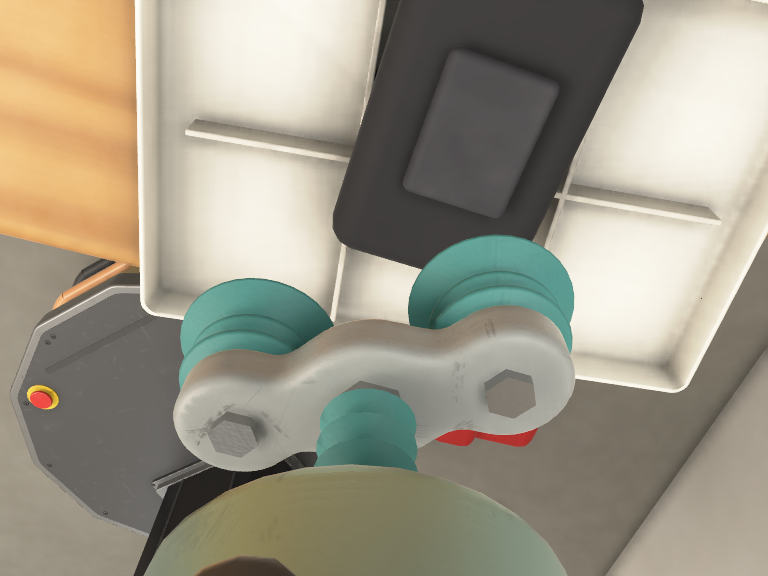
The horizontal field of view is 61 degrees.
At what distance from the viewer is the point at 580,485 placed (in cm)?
144.8

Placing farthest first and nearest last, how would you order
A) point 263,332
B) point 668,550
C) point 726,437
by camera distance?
1. point 668,550
2. point 726,437
3. point 263,332

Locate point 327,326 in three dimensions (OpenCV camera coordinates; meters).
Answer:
(-0.011, 0.008, 0.132)

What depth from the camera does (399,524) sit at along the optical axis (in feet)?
0.200

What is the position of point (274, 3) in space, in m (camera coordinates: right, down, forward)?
(-0.048, -0.126, 0.289)

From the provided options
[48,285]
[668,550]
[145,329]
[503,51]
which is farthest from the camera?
[668,550]

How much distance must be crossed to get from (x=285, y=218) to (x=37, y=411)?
0.875 metres

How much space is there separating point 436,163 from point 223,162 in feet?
0.397

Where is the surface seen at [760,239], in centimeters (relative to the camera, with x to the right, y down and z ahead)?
(18.2, -2.3, 31.7)

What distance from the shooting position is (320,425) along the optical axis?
109mm

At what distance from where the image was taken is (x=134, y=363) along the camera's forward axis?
3.205ft

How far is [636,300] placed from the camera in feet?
1.194

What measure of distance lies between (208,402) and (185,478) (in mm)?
1044

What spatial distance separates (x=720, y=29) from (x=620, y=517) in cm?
142.1

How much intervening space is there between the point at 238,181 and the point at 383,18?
0.110 meters

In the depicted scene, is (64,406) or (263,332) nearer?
(263,332)

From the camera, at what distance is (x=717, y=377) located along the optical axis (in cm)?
129.2

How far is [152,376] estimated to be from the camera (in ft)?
3.244

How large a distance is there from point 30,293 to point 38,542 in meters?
0.718

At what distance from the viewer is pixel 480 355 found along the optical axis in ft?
0.347

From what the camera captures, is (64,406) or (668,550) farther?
(668,550)

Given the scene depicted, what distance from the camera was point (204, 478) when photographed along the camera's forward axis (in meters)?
1.042

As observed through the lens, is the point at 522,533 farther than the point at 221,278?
No
